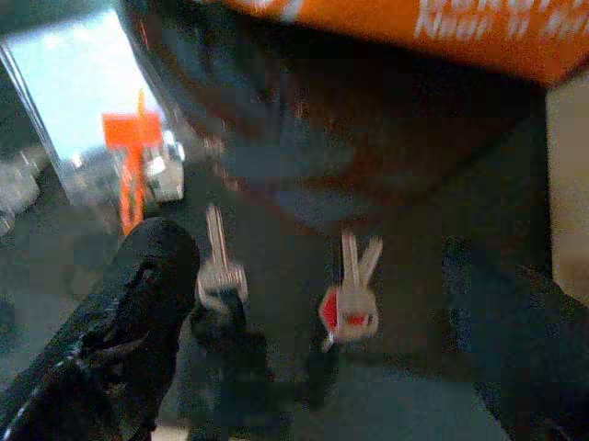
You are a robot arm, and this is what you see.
<question>Distance of the red-capped keys at pixel [350, 299] from the lens?
(A) 31 centimetres (B) 18 centimetres (C) 10 centimetres (D) 6 centimetres</question>
<answer>B</answer>
<question>Which object has the greater depth, the point at [558, 103] or the point at [531, 346]?
(A) the point at [558, 103] (B) the point at [531, 346]</question>
<answer>A</answer>
<question>Please tell me the depth of the point at [386, 389] as seen from the camera.
(A) 26 centimetres (B) 17 centimetres</question>
<answer>B</answer>
<question>Where along the depth axis is the point at [98, 189], counting from the camera?
(A) 17 centimetres (B) 8 centimetres</question>
<answer>A</answer>
<question>Say which is nearer to the lens: the point at [149, 336] or the point at [565, 175].
(A) the point at [565, 175] (B) the point at [149, 336]</question>
<answer>B</answer>
<question>Estimate how far from the lens the point at [540, 87] is.
(A) 23 centimetres (B) 37 centimetres</question>
<answer>A</answer>
